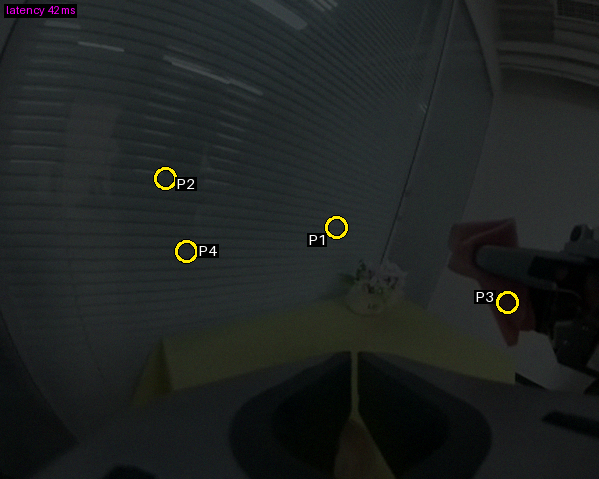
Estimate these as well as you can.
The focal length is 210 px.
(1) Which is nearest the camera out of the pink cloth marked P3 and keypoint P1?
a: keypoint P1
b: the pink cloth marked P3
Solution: b
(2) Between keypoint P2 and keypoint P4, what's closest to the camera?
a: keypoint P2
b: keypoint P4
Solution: a
